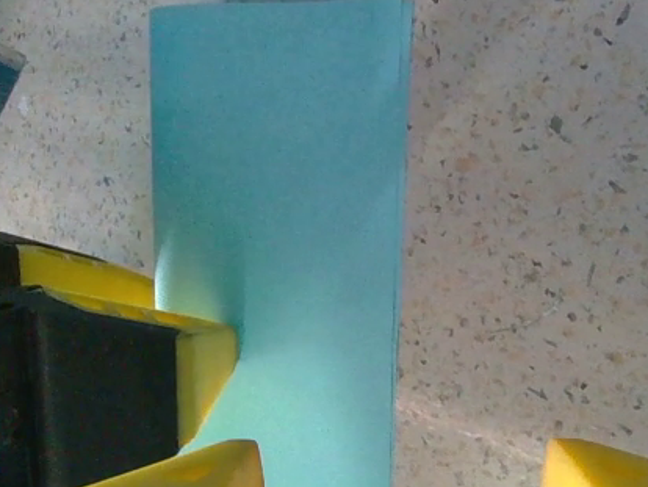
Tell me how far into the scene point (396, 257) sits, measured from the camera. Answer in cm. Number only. 17.7
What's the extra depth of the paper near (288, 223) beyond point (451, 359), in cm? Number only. 2.8
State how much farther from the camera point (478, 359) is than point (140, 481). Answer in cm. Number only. 8.4
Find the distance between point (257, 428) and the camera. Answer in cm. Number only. 21.7
